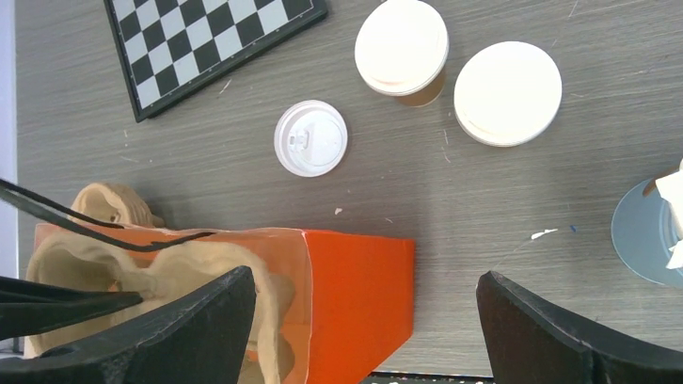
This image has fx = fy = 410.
Is the smaller white lid at (x=402, y=47) on the gripper's right or left side?
Answer:
right
how far do I still have to push forward to be even with the smaller white lid at (x=402, y=47)
A rough figure will do.
Answer:
11 inches
